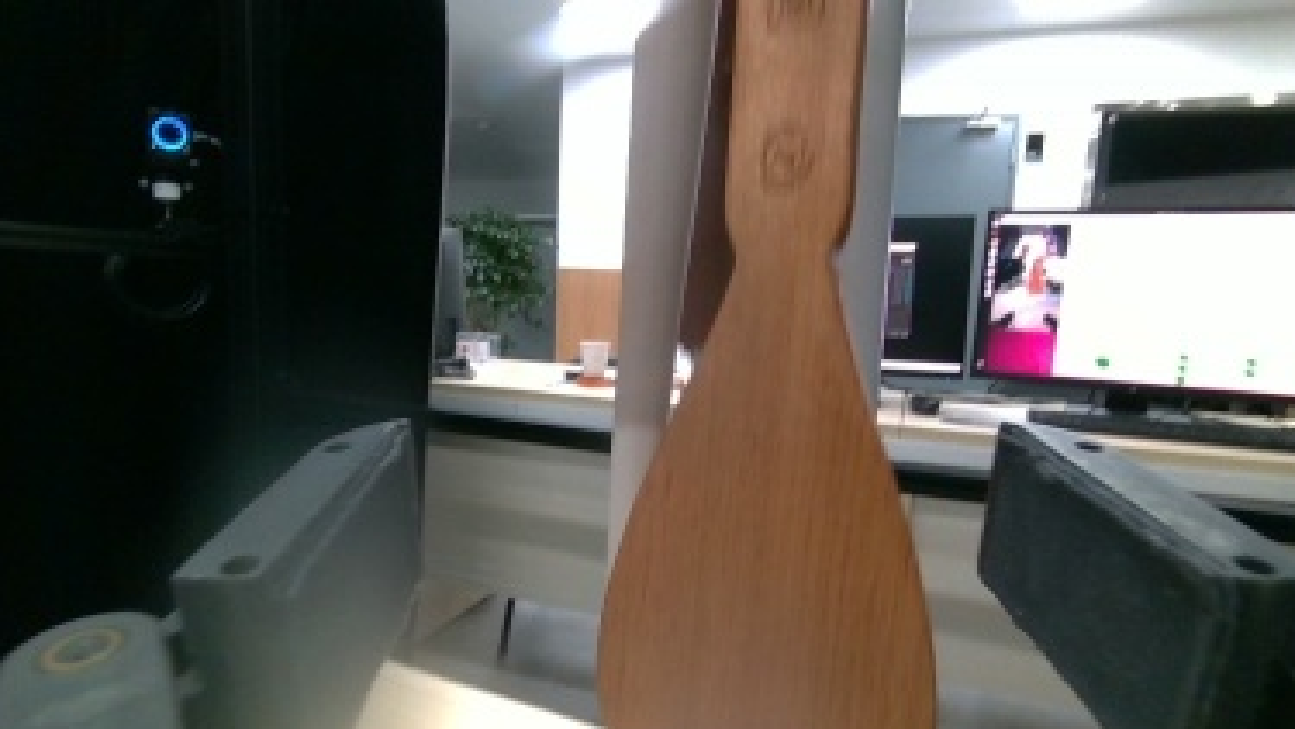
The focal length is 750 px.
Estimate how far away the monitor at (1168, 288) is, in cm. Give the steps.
Actual size ~ 34.4 cm
Edges: (1168, 212), (1168, 395)
Apparent size = 395 - 212 = 183 px
Distance from the camera = focal length * actual size / apparent size = 750 * 34.4 / 183 = 141.0 cm
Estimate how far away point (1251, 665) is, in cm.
6.5
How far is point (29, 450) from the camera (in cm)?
119.2
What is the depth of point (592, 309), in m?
3.908
